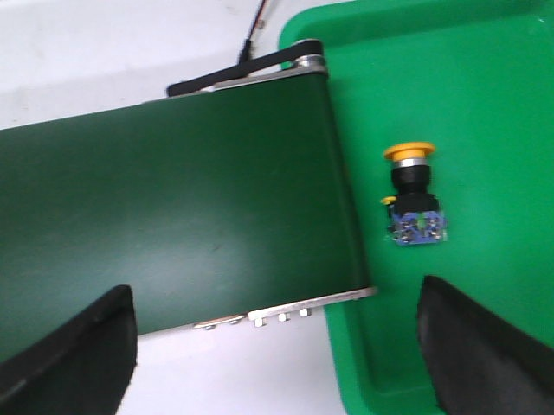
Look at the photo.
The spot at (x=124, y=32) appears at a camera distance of 38.7 centimeters.
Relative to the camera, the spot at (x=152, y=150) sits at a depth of 28.4 centimeters.
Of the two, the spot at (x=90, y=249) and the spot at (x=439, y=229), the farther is the spot at (x=439, y=229).
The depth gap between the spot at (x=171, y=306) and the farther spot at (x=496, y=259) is 7.1 centimeters.
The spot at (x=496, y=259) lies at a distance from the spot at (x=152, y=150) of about 26.8 centimeters.
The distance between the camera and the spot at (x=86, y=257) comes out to 26.8 centimeters.
